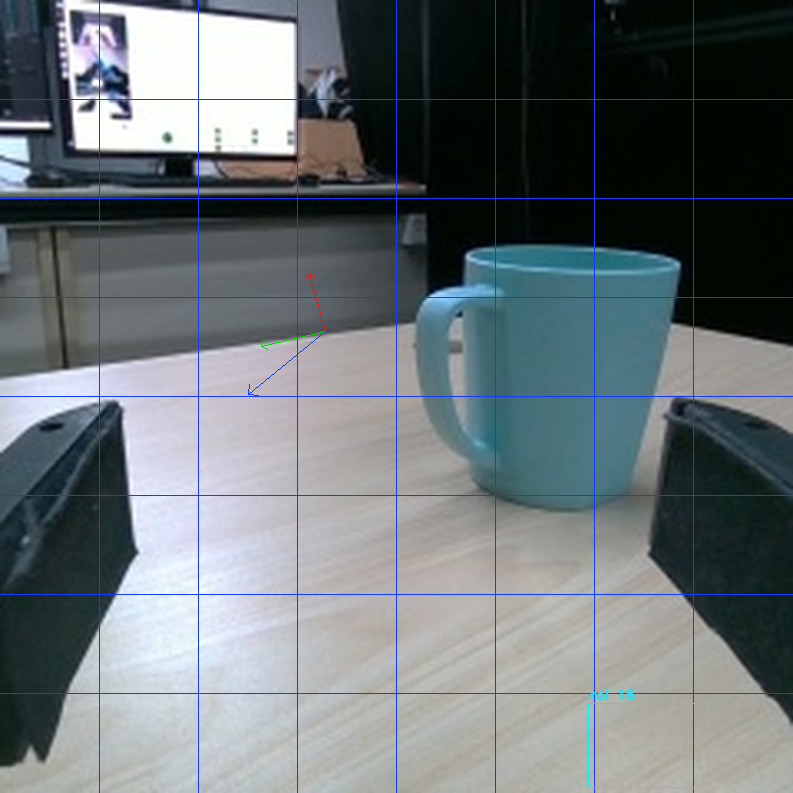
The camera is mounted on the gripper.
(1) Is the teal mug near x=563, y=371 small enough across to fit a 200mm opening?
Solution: Yep.
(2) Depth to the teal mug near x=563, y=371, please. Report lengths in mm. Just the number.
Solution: 274
